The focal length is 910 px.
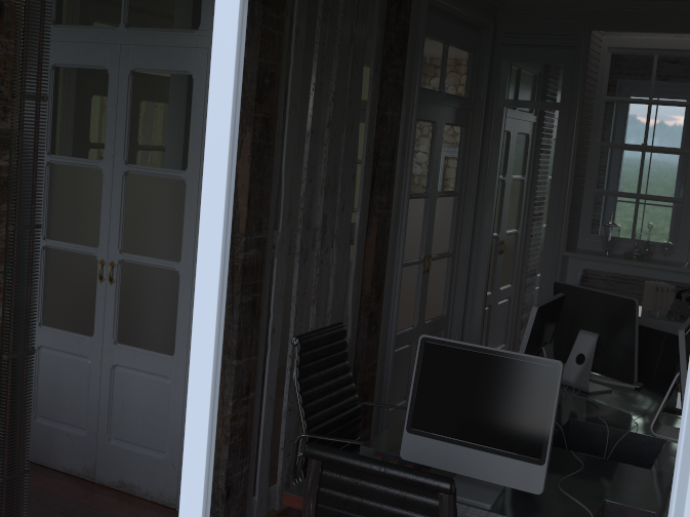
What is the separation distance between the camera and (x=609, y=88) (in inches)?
243

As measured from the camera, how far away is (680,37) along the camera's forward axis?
5945 millimetres

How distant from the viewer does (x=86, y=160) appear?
448 centimetres

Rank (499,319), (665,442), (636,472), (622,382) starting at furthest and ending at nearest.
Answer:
1. (499,319)
2. (622,382)
3. (665,442)
4. (636,472)

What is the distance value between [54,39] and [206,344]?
432cm

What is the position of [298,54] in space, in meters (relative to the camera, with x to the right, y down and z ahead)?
(-0.20, -0.90, 4.00)

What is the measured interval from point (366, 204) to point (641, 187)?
2302mm

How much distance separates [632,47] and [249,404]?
374 cm

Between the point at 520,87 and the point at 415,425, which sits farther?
the point at 520,87

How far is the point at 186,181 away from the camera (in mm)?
4198

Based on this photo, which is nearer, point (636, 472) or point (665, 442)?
point (636, 472)

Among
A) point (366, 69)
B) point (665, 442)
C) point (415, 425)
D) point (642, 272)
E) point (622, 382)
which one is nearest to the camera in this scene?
point (415, 425)

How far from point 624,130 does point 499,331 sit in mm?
2045

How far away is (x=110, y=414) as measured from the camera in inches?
179

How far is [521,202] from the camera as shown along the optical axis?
24.4ft

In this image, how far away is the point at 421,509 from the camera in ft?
7.74

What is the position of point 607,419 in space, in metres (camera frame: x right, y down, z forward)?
(1.14, 0.69, 3.94)

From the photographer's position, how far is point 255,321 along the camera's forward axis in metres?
3.92

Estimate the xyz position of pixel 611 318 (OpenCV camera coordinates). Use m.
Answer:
(1.26, 0.28, 4.29)

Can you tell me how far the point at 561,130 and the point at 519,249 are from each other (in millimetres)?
1748

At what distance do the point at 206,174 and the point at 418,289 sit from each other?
205 inches

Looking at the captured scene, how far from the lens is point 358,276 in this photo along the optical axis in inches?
192

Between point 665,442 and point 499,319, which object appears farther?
point 499,319
